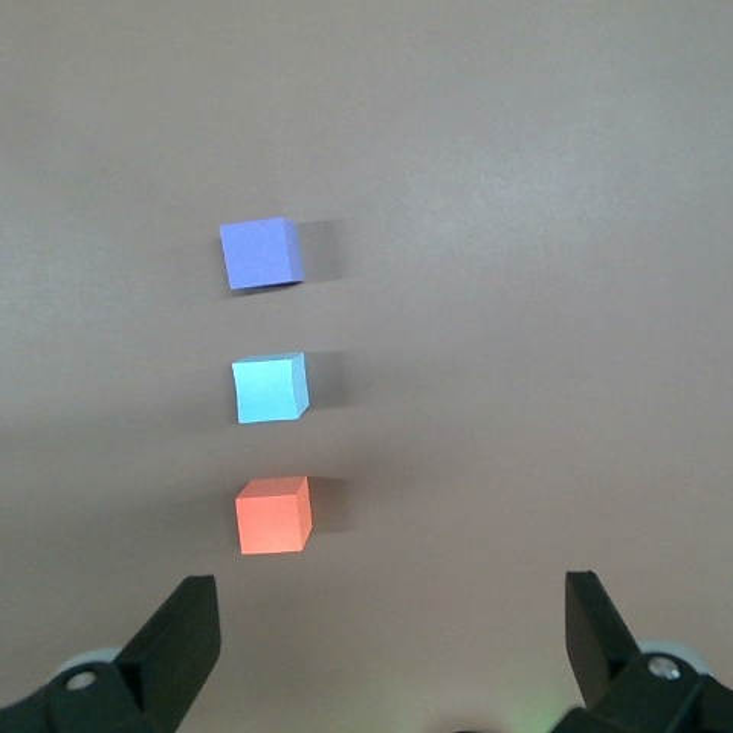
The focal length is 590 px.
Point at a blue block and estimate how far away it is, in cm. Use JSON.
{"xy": [263, 255], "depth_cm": 56.0}
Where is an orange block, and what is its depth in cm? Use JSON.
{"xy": [272, 504], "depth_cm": 59.5}
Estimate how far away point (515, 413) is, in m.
0.645
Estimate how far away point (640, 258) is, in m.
0.620
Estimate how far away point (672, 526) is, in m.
0.669
